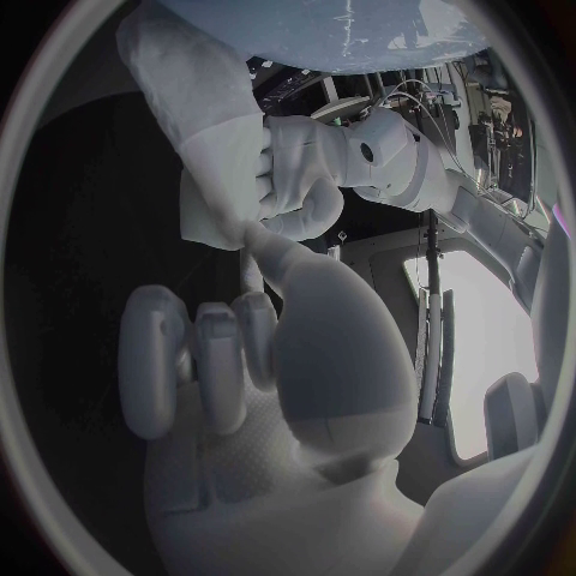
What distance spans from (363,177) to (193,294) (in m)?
0.55

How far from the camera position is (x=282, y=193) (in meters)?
0.16

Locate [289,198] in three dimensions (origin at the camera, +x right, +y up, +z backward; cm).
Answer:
(0.7, 7.7, -16.3)

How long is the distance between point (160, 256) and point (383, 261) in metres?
2.44

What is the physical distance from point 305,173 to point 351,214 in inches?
111.84

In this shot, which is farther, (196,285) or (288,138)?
(196,285)

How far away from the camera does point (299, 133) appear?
129 millimetres

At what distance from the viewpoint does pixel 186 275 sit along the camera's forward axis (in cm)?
48.9

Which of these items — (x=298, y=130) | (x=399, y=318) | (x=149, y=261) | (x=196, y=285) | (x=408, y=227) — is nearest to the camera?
(x=298, y=130)

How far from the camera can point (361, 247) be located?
250.2cm

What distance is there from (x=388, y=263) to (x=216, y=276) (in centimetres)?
218.3

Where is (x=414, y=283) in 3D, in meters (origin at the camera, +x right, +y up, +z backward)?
(1.473, 0.035, -1.460)

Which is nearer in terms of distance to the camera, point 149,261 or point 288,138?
point 288,138

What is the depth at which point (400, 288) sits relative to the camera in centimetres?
158.0

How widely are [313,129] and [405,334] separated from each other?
163.3 centimetres

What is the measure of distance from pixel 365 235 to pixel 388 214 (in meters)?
0.52

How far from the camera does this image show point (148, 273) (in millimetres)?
361

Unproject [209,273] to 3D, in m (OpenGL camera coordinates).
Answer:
(-0.285, 0.045, -0.585)

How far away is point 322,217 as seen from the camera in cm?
14.9

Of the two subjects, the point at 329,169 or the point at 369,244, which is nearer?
the point at 329,169

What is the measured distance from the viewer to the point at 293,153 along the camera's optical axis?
138 millimetres

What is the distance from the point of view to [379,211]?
2323 millimetres

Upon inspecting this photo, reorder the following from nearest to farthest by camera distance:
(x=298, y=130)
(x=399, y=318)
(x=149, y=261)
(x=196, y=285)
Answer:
(x=298, y=130)
(x=149, y=261)
(x=196, y=285)
(x=399, y=318)
